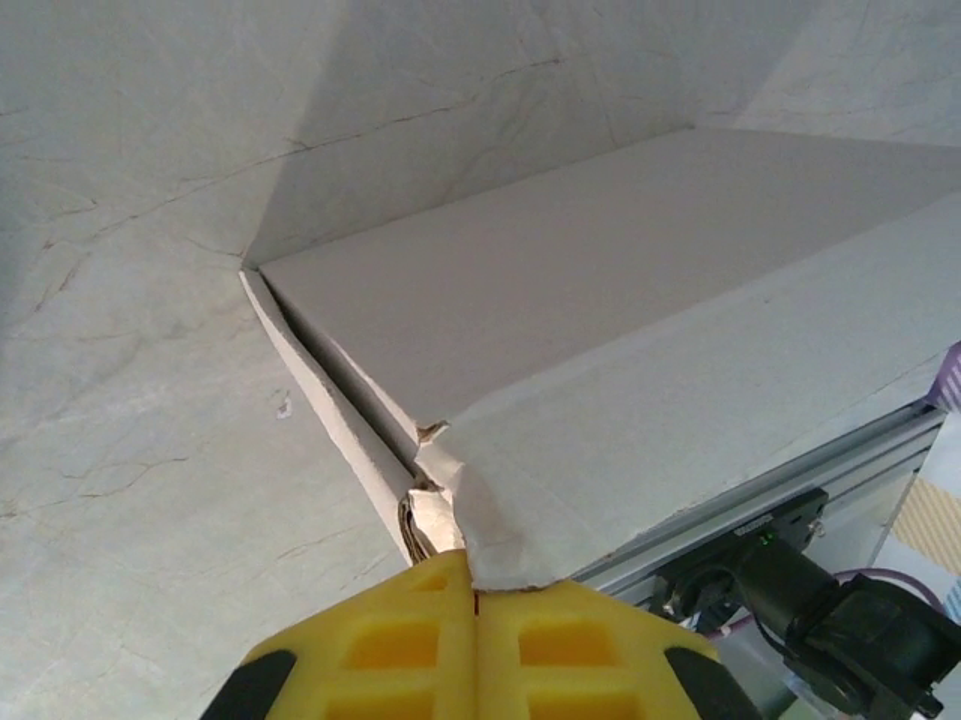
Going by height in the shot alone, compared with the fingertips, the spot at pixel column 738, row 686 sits lower.
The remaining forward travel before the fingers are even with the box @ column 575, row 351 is 2.4 cm.
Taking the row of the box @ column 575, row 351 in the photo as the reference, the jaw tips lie below it.
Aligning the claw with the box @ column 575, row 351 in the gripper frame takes 1.7 cm right and 2.9 cm up.
